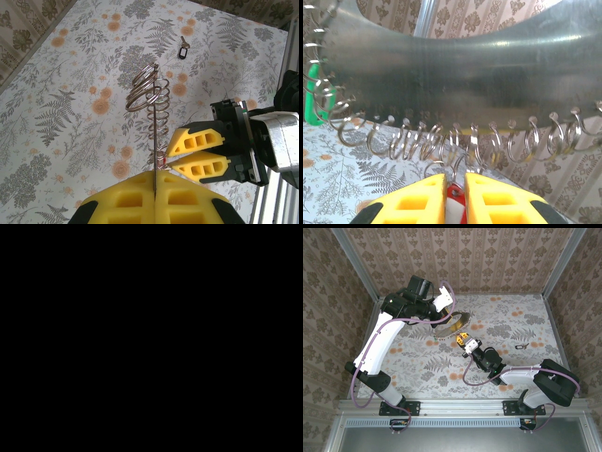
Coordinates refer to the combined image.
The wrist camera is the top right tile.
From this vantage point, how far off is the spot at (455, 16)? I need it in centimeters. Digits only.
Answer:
69.5
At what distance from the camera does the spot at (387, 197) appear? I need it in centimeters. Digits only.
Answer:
6.7
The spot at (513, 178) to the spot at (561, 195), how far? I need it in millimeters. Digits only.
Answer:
138
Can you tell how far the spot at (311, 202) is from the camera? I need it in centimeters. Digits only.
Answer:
30.4
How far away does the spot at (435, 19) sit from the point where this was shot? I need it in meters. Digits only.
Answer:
0.752
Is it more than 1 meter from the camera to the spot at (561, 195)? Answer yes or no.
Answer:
no
